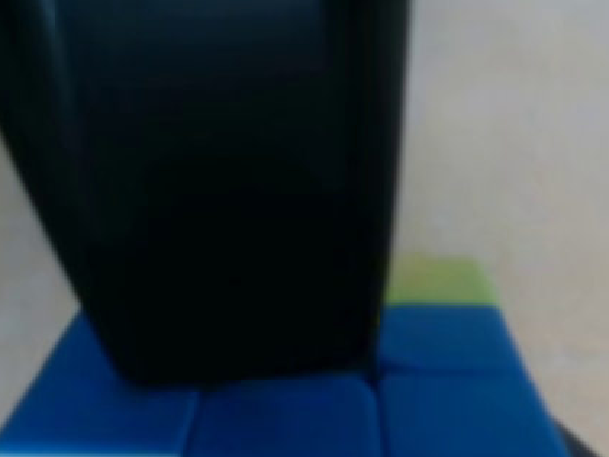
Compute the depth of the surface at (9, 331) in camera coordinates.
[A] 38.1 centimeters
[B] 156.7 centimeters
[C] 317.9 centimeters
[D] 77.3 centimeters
A
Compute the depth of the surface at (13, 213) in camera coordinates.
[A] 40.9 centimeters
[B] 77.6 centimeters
A
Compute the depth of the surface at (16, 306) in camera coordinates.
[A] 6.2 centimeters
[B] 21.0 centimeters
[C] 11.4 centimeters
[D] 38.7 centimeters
D
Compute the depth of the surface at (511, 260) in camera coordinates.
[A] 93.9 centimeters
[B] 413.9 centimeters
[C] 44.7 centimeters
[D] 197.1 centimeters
C
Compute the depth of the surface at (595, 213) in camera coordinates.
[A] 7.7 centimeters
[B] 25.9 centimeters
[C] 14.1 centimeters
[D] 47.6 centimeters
D
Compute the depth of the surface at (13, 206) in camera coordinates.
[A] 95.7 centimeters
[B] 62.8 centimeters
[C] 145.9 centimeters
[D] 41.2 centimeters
D
